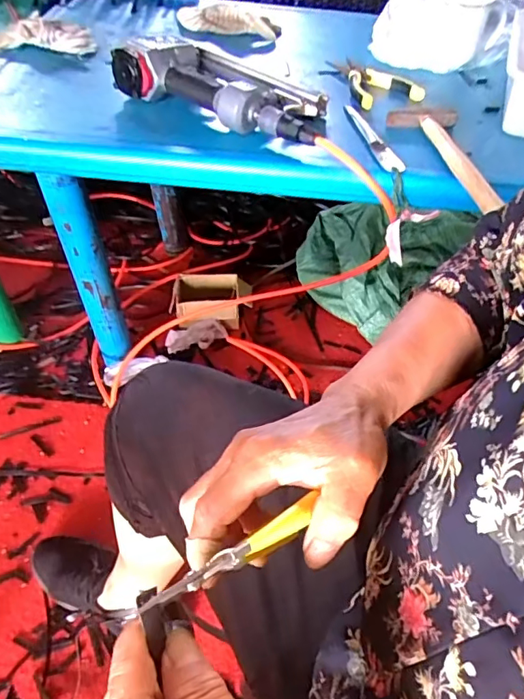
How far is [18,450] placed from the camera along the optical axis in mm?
916

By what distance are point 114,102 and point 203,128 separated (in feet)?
0.43

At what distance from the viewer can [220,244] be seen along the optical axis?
1.35 meters

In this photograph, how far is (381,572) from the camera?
0.27 meters

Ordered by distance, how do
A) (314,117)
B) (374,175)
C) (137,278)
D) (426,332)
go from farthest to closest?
(137,278) → (314,117) → (374,175) → (426,332)

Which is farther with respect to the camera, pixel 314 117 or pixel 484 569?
pixel 314 117

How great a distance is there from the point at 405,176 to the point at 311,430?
0.44 meters

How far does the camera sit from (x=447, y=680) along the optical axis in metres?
0.20

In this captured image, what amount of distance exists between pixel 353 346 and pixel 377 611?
2.929ft

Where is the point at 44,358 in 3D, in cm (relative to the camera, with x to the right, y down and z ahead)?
(-44.6, 2.0, 107.7)

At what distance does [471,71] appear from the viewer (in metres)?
0.83

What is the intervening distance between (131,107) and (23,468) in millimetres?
605

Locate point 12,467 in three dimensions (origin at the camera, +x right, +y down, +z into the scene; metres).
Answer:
(-0.427, 0.203, 0.895)

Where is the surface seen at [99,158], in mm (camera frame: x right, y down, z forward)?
(-190, -224, 625)

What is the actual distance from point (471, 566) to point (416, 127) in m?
0.62

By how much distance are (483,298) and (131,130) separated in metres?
0.53

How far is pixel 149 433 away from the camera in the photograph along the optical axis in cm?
43.2

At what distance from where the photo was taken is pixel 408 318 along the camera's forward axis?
0.34m

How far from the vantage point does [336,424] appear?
261mm

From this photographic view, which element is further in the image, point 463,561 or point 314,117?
point 314,117

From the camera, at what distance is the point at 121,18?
3.216 ft

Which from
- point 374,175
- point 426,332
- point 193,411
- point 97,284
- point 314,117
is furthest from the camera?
point 97,284
